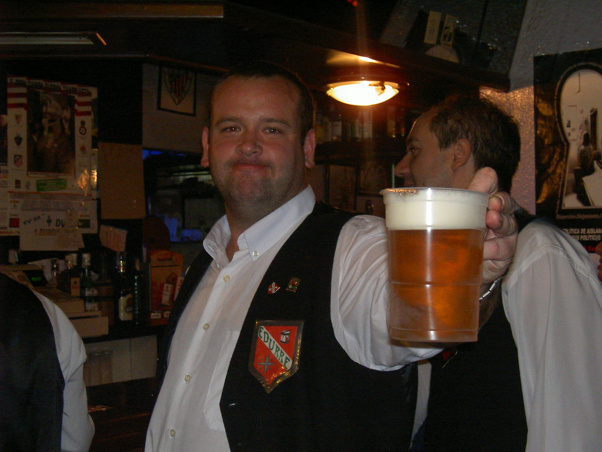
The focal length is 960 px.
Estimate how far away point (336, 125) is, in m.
7.16
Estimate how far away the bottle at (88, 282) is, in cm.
382.0
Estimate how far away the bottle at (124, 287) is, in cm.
398.0
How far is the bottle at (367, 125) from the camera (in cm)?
710.0
